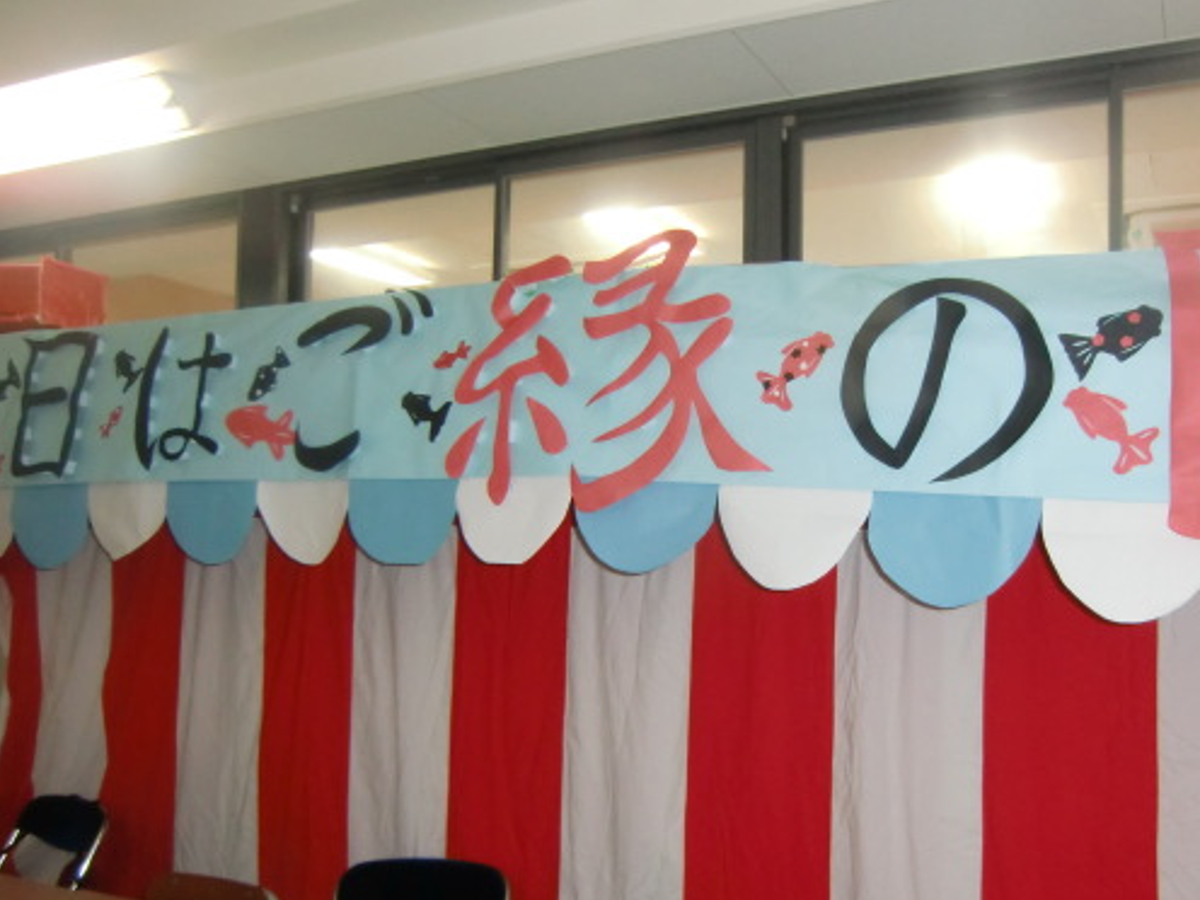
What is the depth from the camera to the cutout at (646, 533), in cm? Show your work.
Opposite edges: (583, 540), (716, 489)
Real span across the view ≈ 37.6 cm
Apparent span = √((716 - 583)² + (540 - 489)²) = 142 px
Focal length ≈ 1070 px
Distance from the camera = focal length × real span / apparent span = 1070 × 37.6 / 142 = 283.3 cm
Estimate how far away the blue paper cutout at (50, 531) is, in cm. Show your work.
Opposite edges: (51, 483), (51, 568)
Real span across the view ≈ 29.7 cm
Apparent span = 568 - 483 = 85 px
Distance from the camera = focal length × real span / apparent span = 1070 × 29.7 / 85 = 373.9 cm
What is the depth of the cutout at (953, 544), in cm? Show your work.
Opposite edges: (866, 538), (1032, 546)
Real span across the view ≈ 38.9 cm
Apparent span = √((1032 - 866)² + (546 - 538)²) = 166 px
Distance from the camera = focal length × real span / apparent span = 1070 × 38.9 / 166 = 250.7 cm
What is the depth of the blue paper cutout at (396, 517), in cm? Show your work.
Opposite edges: (348, 522), (453, 522)
Real span across the view ≈ 30.9 cm
Apparent span = 453 - 348 = 105 px
Distance from the camera = focal length × real span / apparent span = 1070 × 30.9 / 105 = 314.9 cm
